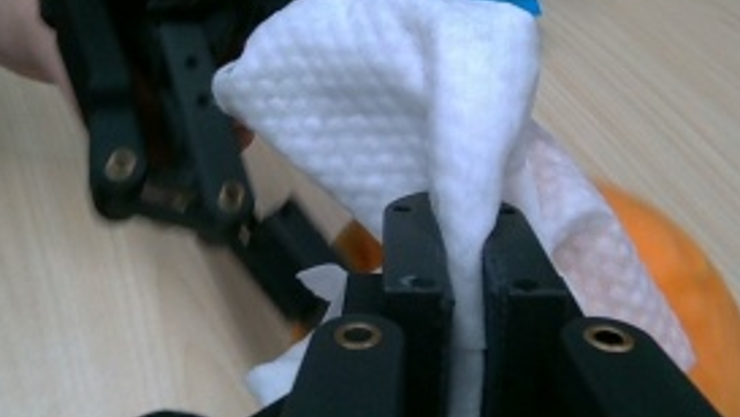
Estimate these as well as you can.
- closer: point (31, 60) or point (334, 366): point (334, 366)
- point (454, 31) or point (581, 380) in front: point (581, 380)
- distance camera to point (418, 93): 3.7 inches
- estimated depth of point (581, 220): 4.5 inches
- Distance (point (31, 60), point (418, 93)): 5.3 inches
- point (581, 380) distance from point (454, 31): 2.2 inches
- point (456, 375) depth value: 3.3 inches
